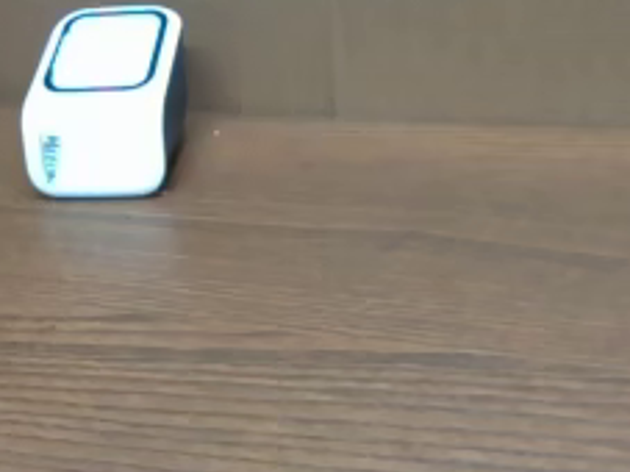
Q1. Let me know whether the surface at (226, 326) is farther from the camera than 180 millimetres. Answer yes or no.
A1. yes

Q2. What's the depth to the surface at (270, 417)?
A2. around 388 millimetres

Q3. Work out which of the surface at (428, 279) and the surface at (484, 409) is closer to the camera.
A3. the surface at (484, 409)

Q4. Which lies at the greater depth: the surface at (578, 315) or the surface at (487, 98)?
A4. the surface at (487, 98)

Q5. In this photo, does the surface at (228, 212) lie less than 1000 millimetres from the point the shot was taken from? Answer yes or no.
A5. yes

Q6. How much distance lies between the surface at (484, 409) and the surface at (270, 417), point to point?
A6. around 89 millimetres

